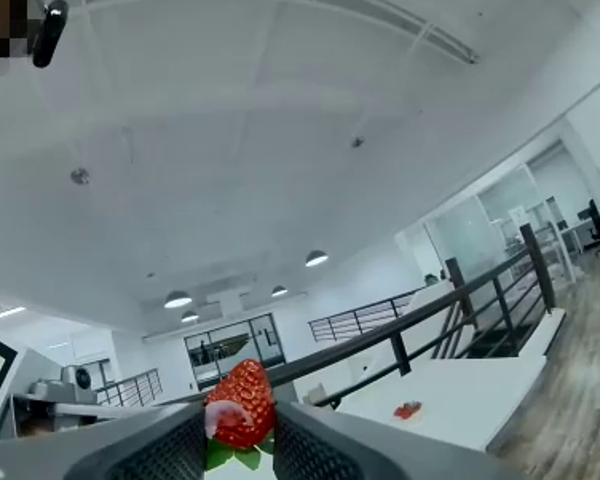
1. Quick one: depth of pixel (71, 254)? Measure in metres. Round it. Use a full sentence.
From the look of it, pixel (71, 254) is 2.8 m from the camera.
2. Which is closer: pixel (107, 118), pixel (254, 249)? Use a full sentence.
From the camera's viewpoint, the closer of pixel (107, 118) and pixel (254, 249) is pixel (107, 118).
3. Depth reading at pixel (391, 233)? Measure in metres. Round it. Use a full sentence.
Seen from the camera, pixel (391, 233) lies at a depth of 5.0 m.
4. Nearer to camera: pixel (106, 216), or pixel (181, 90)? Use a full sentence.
Between pixel (106, 216) and pixel (181, 90), the lens is nearest to pixel (181, 90).
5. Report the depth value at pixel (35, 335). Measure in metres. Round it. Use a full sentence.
The scene depth at pixel (35, 335) is 3.1 m.
